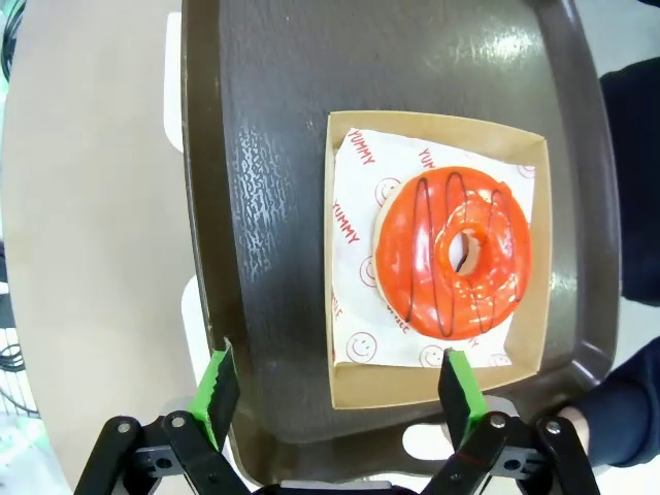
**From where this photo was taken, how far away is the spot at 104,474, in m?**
~0.066 m.

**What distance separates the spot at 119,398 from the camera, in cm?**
~37.9 cm.

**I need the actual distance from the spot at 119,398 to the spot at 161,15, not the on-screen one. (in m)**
~0.467 m.

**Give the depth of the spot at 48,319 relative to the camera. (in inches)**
~14.1 in.

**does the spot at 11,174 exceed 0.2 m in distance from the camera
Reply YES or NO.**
YES.

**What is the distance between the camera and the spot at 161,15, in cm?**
~35.2 cm.

